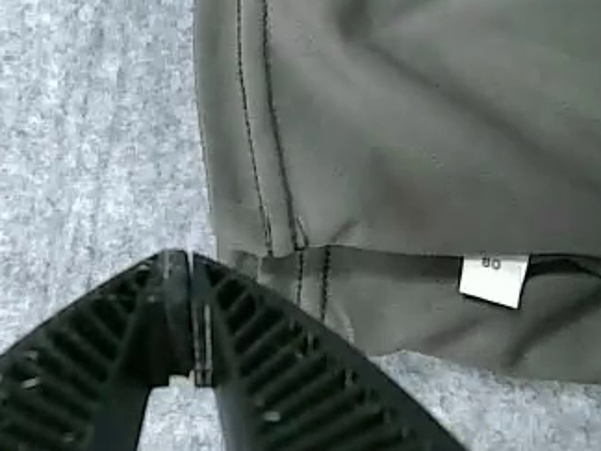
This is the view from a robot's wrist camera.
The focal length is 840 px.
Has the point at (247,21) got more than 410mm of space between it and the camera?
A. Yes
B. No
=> B.
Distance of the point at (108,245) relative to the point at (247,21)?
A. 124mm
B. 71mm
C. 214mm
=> B.
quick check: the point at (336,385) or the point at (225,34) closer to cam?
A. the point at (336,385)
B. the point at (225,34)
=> A.
